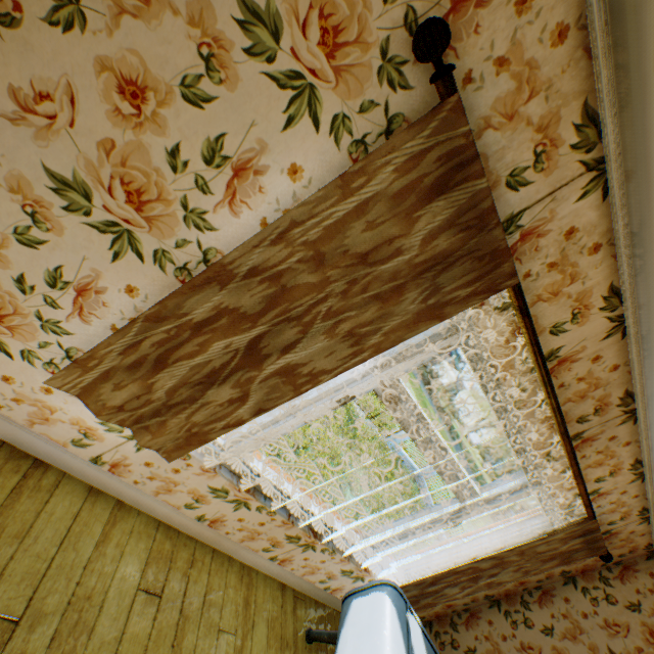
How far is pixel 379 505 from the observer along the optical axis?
16672mm

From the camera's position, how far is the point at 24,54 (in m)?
0.92

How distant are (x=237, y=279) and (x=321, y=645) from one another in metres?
3.44

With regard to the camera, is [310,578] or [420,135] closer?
[420,135]

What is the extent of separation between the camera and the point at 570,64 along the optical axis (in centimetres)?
104

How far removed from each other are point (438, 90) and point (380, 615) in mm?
3109

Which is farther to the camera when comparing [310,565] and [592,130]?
[310,565]

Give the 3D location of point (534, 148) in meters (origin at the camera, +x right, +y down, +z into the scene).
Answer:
(0.74, -0.64, 1.17)

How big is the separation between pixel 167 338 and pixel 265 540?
194 centimetres

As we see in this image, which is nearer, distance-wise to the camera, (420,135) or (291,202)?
(420,135)

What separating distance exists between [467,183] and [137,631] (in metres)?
2.70

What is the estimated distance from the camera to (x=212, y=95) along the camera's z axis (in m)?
1.01

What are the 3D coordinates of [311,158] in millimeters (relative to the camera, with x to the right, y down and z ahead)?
(-54, -578, 1124)

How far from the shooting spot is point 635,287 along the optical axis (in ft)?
4.82

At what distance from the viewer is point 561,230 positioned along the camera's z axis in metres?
1.34

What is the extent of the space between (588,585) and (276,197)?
467cm

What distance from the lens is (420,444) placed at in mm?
2104

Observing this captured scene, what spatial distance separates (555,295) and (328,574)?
291 cm

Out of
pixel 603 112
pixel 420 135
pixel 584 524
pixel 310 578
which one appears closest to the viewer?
pixel 420 135

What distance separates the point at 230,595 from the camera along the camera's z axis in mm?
2373

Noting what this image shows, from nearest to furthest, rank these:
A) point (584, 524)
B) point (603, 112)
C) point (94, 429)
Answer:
point (603, 112), point (94, 429), point (584, 524)

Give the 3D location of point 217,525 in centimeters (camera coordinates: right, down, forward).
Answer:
(-78, 141, 232)

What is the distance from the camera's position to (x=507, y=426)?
2.13 metres
